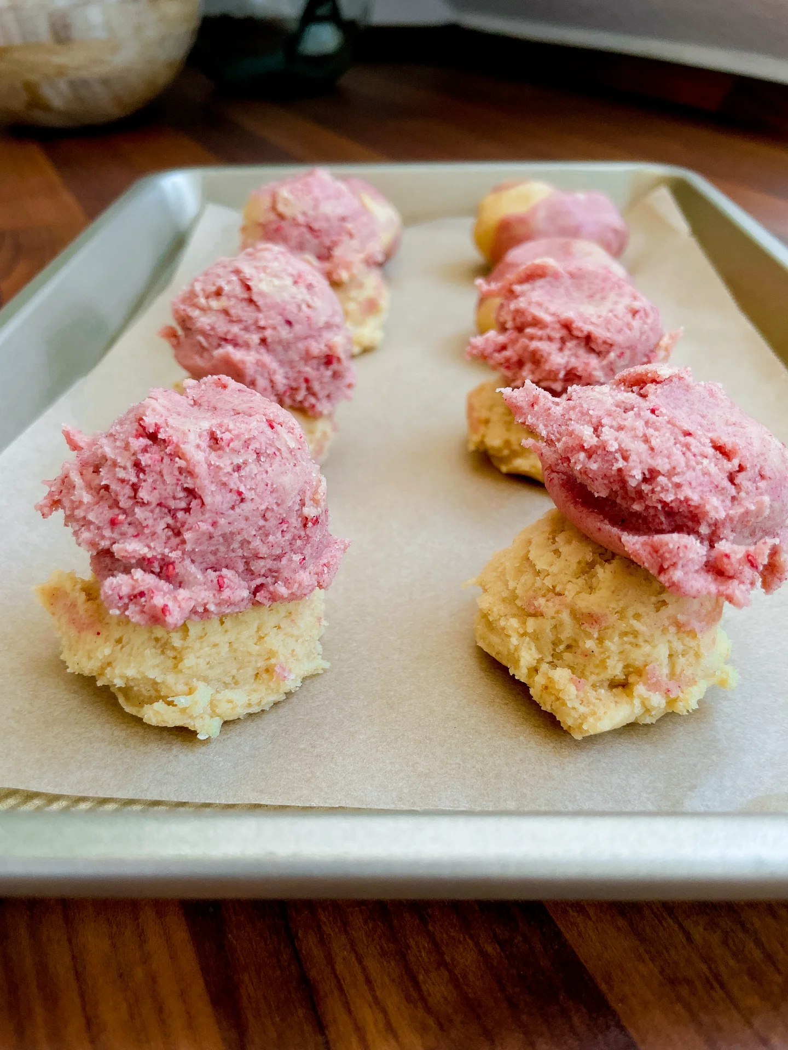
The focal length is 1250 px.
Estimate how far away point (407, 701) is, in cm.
21.7
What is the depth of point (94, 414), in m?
0.282
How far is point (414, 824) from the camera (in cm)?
17.3
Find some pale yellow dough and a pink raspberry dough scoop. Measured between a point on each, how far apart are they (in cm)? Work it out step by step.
Pale yellow dough: pixel (187, 655), depth ~ 20.9 cm
Pink raspberry dough scoop: pixel (197, 506), depth ~ 20.1 cm
Offset in the image plane ~ 2.5 cm
Depth offset = 20.9 - 20.1 = 0.8 cm
Straight-line distance = sqrt(offset in the image plane**2 + depth offset**2) = sqrt(2.5**2 + 0.8**2) = 2.6 cm
